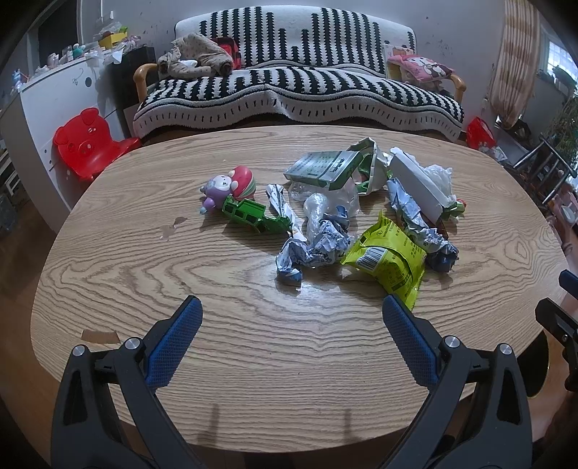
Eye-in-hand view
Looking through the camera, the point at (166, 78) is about 78.0 cm away.
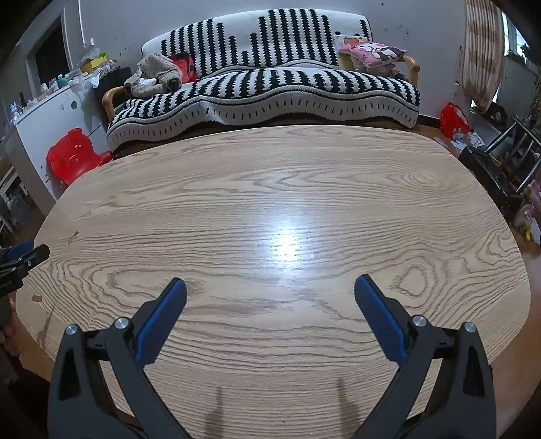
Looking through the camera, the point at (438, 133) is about 137.8 cm away.
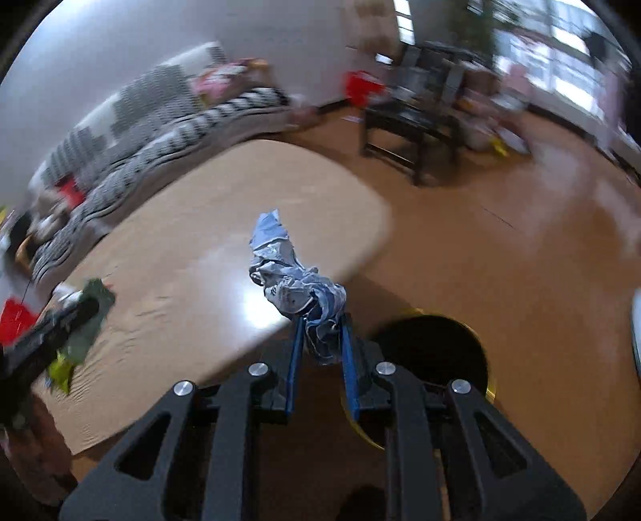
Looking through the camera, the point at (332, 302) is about 11.9 cm away.
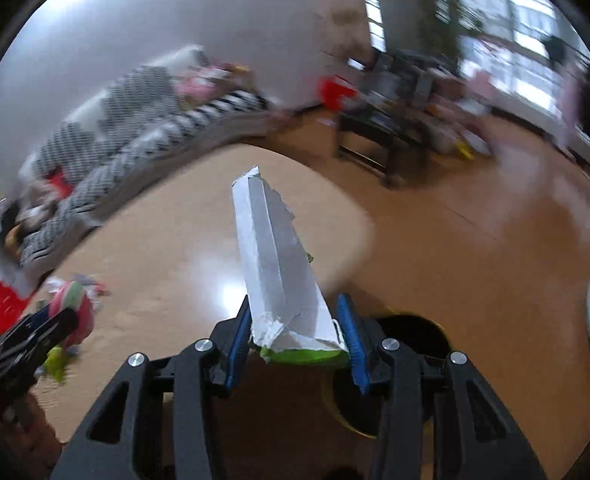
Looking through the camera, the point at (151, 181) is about 87.2 cm away.
